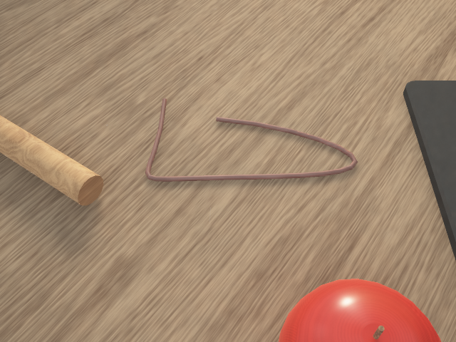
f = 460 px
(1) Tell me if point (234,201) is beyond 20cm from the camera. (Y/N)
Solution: Y
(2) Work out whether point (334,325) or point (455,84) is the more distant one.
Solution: Point (455,84) is farther.
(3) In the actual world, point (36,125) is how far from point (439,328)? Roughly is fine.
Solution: approx 34cm
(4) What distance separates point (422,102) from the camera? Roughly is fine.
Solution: Around 39cm.
